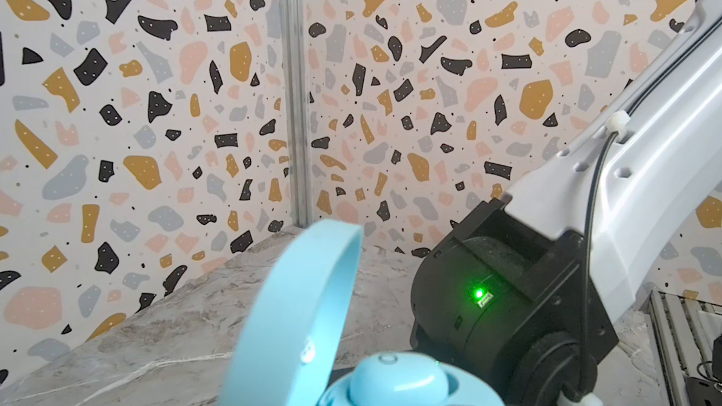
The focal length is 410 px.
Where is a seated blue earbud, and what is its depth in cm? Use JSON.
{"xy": [399, 385], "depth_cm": 8.2}
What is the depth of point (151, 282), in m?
0.643
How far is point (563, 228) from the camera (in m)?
0.179
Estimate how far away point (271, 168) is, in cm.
85.2
